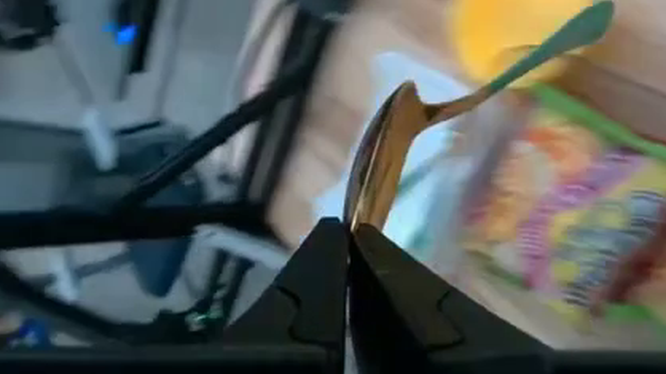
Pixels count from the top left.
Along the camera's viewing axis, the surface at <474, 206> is 40.7cm out.
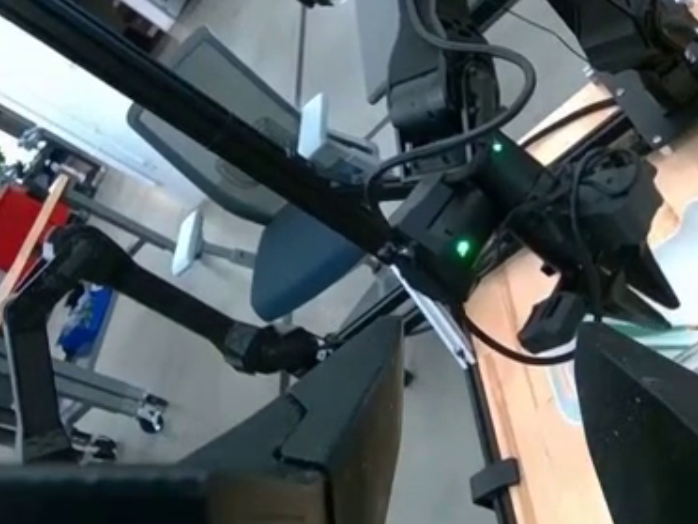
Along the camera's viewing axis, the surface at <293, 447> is 6.4cm out.
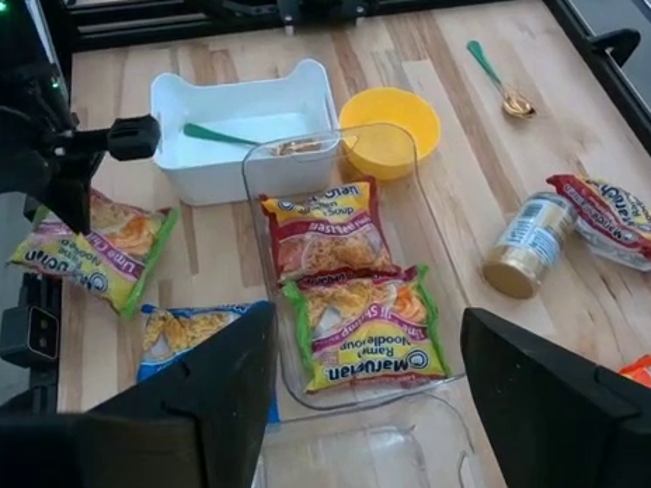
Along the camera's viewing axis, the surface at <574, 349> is 46.1cm out.
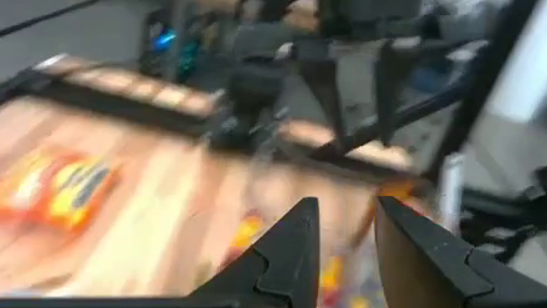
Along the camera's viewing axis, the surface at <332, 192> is 69.9cm out.
